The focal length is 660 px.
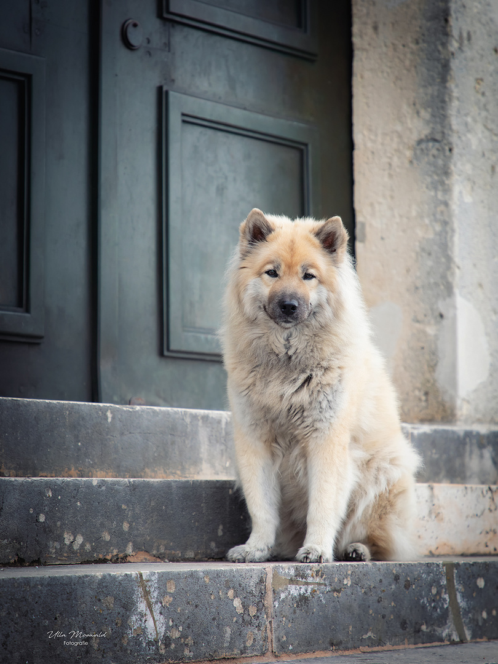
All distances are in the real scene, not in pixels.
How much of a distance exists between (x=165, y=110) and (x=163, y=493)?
2319 mm

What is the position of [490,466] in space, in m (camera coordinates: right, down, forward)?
(1.47, 0.82, 4.04)

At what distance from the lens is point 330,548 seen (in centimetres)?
256

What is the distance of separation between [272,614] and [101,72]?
9.54 feet

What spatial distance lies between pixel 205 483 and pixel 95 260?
1.50 m

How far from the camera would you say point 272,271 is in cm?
271

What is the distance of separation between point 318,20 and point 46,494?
3.60m

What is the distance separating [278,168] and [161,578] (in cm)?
299

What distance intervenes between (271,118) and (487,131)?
4.67 feet

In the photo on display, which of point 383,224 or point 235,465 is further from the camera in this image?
point 383,224

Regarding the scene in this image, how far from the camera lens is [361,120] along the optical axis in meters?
4.51

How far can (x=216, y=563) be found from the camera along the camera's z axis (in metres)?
2.43

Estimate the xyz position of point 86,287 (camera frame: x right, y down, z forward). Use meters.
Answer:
(-0.88, -0.24, 3.60)

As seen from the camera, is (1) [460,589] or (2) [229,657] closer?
(2) [229,657]

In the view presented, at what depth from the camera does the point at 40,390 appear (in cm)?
337

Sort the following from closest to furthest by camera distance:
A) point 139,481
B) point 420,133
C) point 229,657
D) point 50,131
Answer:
point 229,657
point 139,481
point 50,131
point 420,133

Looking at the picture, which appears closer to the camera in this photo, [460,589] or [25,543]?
[25,543]

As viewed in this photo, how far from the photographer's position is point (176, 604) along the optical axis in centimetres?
203

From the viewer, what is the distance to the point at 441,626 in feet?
8.72

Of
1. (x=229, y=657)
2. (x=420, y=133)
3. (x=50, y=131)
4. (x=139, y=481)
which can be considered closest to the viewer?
(x=229, y=657)

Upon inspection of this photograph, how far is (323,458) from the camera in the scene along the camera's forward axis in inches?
104

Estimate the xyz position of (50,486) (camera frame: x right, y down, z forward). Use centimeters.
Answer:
(-69, 54, 230)

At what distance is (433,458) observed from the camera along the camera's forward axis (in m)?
3.81
